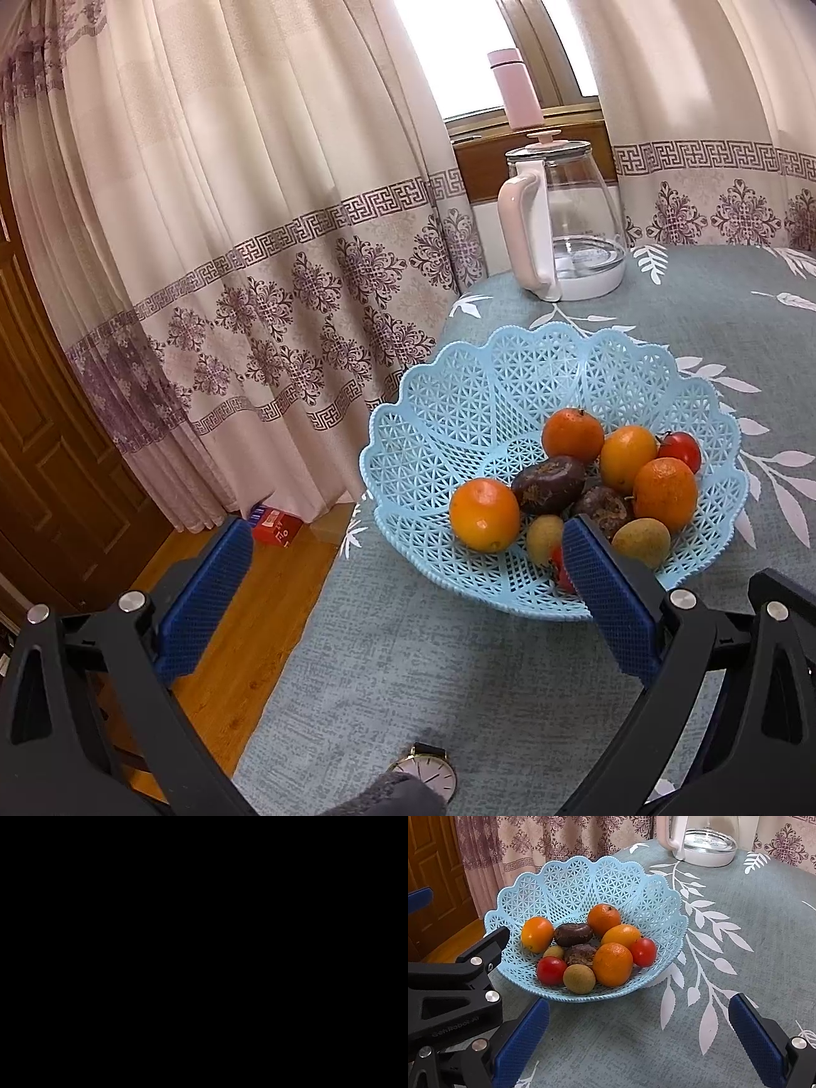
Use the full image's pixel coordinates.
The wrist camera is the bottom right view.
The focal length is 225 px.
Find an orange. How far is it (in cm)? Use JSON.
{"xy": [612, 964], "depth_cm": 18.8}
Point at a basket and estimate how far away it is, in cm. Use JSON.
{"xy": [582, 881], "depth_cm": 30.3}
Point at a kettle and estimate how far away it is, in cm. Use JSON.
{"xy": [708, 827], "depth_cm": 40.4}
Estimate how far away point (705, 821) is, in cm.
39.9
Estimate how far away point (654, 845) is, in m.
0.50
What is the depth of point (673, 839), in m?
0.43
